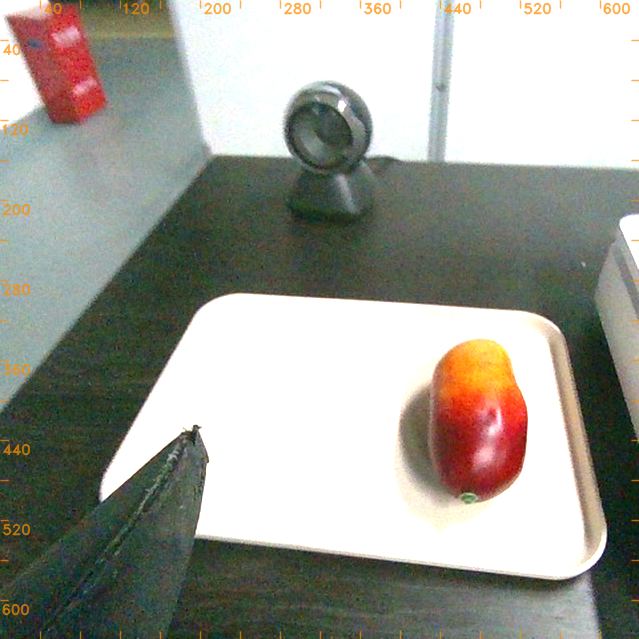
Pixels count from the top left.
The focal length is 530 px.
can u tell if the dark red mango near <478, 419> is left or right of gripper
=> Right
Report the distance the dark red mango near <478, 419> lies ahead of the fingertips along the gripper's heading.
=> ~0.16 metres
